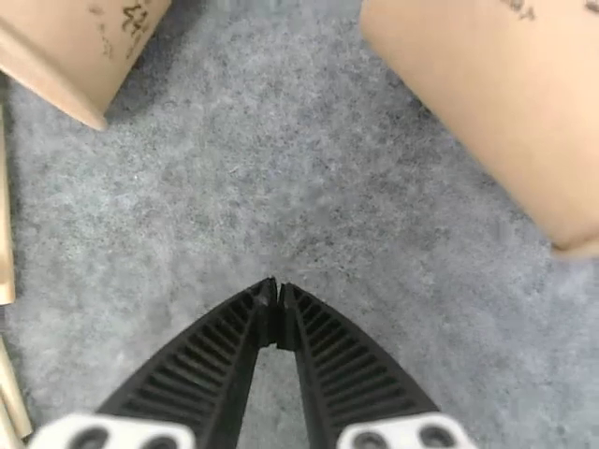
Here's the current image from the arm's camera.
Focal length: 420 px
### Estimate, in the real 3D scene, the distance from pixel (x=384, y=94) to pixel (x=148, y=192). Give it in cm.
approx. 9.0 centimetres

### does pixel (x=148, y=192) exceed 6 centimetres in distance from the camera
yep

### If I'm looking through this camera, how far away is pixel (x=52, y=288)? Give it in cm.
approx. 14.9 centimetres

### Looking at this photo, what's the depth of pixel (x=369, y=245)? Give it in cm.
approx. 14.3 centimetres

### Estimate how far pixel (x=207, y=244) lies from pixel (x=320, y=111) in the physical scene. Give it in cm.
approx. 6.1 centimetres

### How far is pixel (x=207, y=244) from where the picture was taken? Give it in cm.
approx. 14.7 centimetres

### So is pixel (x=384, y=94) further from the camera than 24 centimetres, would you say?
nope

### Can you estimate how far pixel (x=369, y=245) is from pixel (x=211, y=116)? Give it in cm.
approx. 7.2 centimetres

